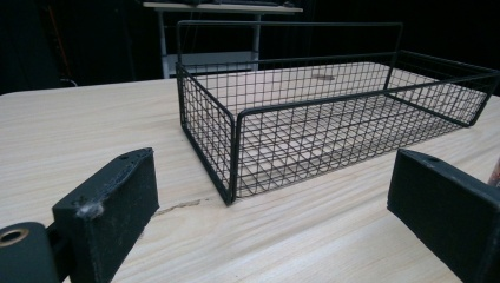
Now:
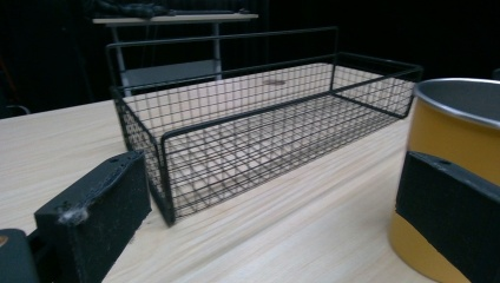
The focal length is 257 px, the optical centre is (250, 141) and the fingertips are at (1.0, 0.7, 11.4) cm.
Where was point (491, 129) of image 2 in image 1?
out of view
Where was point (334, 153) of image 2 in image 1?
[391, 154]
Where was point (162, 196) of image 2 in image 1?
[225, 174]
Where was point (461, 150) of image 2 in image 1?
out of view
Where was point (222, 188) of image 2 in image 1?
[280, 174]
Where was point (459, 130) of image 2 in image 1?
out of view
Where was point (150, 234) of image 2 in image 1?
[209, 210]
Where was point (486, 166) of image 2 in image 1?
out of view
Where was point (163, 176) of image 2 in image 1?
[233, 153]
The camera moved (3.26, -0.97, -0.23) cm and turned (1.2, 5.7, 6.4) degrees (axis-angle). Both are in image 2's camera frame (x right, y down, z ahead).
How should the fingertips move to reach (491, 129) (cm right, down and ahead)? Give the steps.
Same point in image 1: out of view, so can't triangulate
Depth by eye ≈ 10.9 cm
Right of the camera = (x - centre x) * depth / focal length = (491 - 250) * 10.9 / 257 = 10.2 cm
Down from the camera = (y - centre y) * depth / focal length = (129 - 141) * 10.9 / 257 = -0.5 cm
From the fingertips = (right, down, depth) - fingertips = (10.2, -0.5, 10.9) - (1.0, 0.7, 11.4) = (9.2, -1.2, -0.5) cm
If I closed now, would that point be between the fingertips? no
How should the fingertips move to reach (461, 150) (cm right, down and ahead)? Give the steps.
Same point in image 1: out of view, so can't triangulate
Depth by eye ≈ 12.1 cm
Right of the camera ≈ 10.1 cm
Down from the camera ≈ 0.4 cm
From the fingertips = (right, down, depth) - fingertips = (10.1, 0.4, 12.1) - (1.0, 0.7, 11.4) = (9.1, -0.3, 0.7) cm
If I closed now, would that point be between the fingertips? no
